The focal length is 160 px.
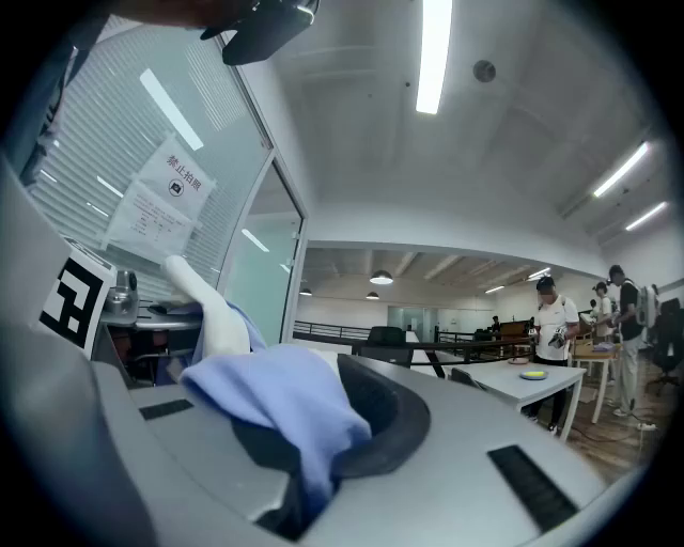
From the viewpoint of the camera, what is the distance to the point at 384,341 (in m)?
1.363

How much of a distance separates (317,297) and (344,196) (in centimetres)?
559.1

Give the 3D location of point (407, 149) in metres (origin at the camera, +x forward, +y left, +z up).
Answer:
(2.009, -1.014, 1.958)

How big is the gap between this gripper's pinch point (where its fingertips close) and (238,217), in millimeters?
1014

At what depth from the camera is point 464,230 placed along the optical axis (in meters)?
1.804

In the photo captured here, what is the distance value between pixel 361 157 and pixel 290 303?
2.388 m

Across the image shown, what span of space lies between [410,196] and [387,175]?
0.519 meters

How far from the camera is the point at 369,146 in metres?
2.021

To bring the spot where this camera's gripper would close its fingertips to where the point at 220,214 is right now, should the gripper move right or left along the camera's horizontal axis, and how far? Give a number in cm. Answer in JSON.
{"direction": "left", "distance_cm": 62.6}

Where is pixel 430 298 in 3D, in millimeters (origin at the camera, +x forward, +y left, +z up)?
(6642, -3931, -997)

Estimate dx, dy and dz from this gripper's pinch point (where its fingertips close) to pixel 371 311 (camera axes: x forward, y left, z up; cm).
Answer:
(668.6, -128.0, -146.2)

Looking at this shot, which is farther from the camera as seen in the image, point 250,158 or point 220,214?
point 250,158

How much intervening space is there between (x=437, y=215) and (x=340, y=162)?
5.625 ft

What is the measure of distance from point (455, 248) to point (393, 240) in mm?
802

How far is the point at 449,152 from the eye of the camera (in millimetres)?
1874

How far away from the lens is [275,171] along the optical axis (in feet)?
4.026

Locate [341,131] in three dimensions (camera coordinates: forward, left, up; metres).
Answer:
(1.847, 0.004, 2.049)

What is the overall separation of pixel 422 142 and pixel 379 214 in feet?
4.508

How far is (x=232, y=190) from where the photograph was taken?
29.43 inches

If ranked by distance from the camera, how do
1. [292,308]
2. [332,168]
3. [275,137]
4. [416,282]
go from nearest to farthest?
[275,137], [292,308], [332,168], [416,282]

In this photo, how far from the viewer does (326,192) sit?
2.240m

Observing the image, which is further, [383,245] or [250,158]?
[383,245]

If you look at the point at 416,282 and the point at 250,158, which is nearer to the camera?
the point at 250,158

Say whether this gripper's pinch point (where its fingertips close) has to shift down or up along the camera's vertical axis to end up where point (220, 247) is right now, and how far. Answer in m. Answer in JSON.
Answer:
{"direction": "up", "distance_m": 0.206}

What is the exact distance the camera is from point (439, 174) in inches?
83.65

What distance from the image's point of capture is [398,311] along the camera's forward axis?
271.29 inches

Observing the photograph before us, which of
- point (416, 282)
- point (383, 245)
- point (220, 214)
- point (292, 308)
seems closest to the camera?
point (220, 214)
